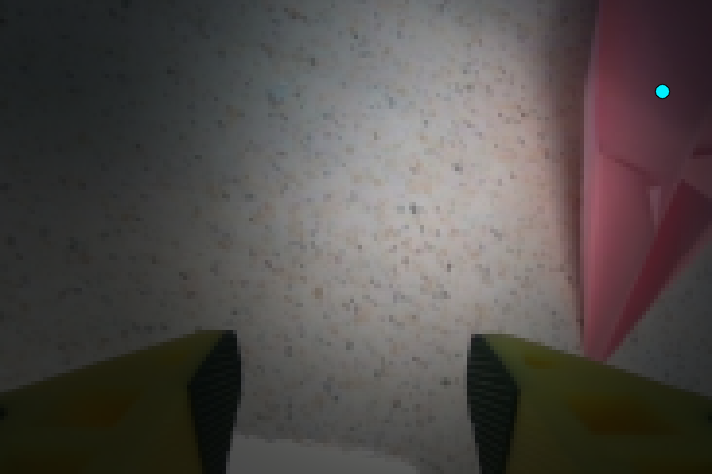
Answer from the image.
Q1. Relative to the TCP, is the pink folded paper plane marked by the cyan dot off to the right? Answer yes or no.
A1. Yes.

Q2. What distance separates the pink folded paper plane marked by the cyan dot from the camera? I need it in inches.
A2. 8.7

